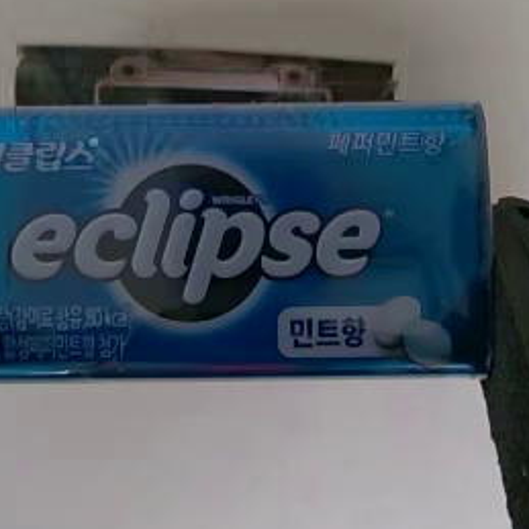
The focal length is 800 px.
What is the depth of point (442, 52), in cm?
14.6
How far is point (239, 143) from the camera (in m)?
0.106
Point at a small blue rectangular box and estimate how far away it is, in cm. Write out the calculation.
Position in the image: (258, 237)
Endpoints: (213, 107), (215, 375)
Size in pixels = √((215 - 213)² + (375 - 107)²) = 268 px
True size ≈ 3.5 cm
Depth = focal length · true size / size in pixels = 800 · 3.5 / 268 = 10.4 cm
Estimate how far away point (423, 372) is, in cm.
10.4
